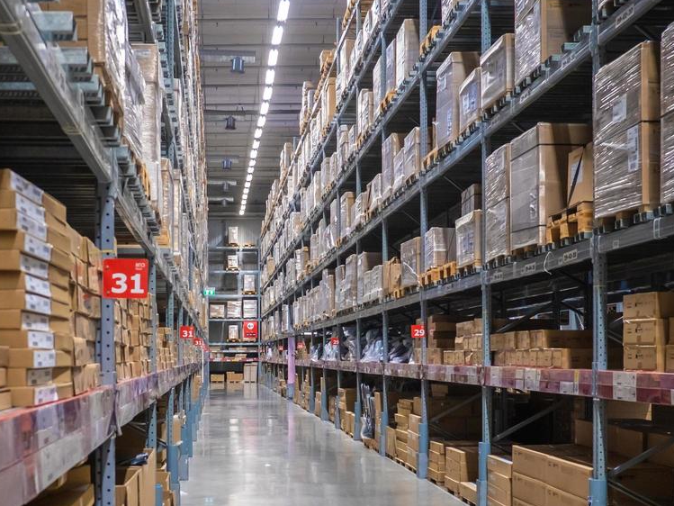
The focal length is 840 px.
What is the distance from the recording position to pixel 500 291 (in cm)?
1079

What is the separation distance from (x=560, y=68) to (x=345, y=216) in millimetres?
7611

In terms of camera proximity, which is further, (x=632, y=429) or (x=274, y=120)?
(x=274, y=120)

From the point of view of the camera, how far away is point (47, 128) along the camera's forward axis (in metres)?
2.97

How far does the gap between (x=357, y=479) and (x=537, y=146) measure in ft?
15.4

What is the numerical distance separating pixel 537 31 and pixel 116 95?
161 inches

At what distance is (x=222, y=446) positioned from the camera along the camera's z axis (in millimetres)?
12318

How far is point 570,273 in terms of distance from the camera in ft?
23.9

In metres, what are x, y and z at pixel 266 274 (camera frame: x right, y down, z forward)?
(-2.51, 0.77, 29.58)

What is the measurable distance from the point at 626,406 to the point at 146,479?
5013 mm

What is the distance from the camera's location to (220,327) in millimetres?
34903

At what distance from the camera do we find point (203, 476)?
9.36 m

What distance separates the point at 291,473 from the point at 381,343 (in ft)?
9.23

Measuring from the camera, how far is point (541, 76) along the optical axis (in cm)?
619

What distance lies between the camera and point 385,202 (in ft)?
34.6

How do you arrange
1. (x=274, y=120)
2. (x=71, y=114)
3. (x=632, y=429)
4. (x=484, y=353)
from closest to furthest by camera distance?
1. (x=71, y=114)
2. (x=632, y=429)
3. (x=484, y=353)
4. (x=274, y=120)

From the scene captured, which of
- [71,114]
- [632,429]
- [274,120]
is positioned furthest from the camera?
[274,120]

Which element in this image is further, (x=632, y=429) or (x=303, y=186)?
(x=303, y=186)

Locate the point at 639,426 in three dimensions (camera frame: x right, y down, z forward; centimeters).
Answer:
(216, 125, 608)

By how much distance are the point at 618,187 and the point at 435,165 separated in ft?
11.7

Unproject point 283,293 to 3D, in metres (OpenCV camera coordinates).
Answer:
(-1.44, 1.09, 22.44)

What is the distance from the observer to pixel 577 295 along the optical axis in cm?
1056

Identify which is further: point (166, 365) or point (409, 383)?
point (409, 383)
